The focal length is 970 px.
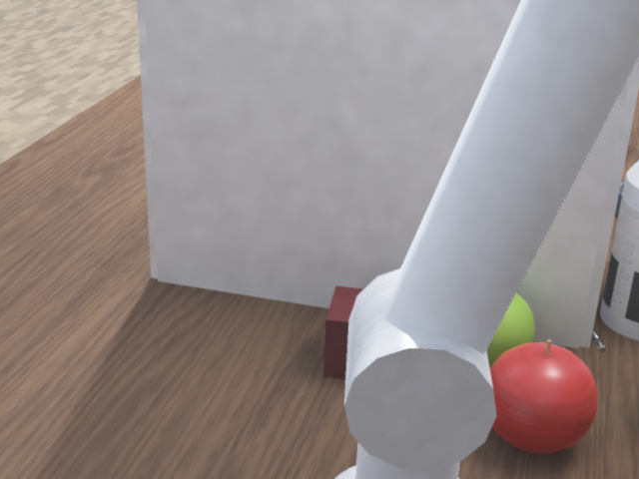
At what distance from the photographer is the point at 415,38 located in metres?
0.669

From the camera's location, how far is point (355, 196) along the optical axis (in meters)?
0.732

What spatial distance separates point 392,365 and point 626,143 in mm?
313

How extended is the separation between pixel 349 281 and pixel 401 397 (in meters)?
0.320

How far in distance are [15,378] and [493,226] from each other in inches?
15.91

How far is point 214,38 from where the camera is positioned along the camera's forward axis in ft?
2.314

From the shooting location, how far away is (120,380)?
684mm

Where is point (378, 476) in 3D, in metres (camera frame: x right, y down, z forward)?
(0.030, 0.120, 0.492)

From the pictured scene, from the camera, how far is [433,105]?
686mm

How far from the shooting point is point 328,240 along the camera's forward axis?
755 millimetres

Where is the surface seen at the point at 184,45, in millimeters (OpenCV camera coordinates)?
(-100, -143, 714)

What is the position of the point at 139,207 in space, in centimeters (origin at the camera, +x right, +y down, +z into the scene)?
(-17.5, -3.2, 94.0)

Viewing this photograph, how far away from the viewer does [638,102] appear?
127.6 centimetres

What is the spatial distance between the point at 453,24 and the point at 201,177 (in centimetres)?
23.1

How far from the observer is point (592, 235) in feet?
2.295

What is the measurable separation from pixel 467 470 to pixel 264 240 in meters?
0.254

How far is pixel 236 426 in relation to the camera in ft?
2.110
